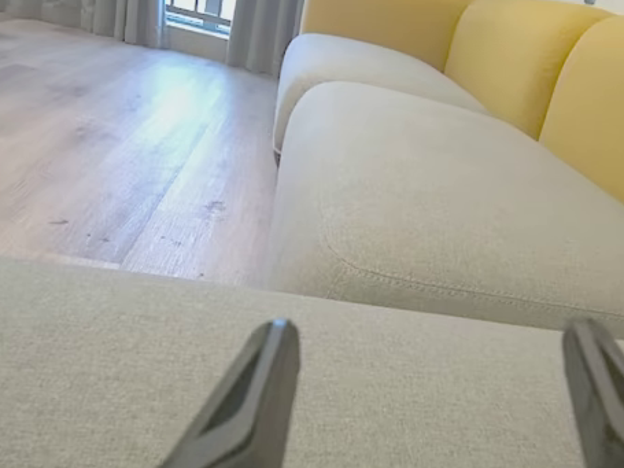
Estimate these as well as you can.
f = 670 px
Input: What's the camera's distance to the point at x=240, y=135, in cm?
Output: The point at x=240, y=135 sits about 239.9 cm away.
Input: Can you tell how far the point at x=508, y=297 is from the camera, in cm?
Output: It's roughly 64.3 cm from the lens.
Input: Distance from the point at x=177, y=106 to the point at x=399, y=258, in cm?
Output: About 207.5 cm, straight-line.
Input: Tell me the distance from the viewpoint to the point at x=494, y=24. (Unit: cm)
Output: Somewhere near 225.6 cm.
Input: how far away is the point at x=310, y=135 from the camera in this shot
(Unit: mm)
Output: Roughly 1157 mm from the viewpoint.
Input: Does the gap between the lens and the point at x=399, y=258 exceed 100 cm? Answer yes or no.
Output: No.
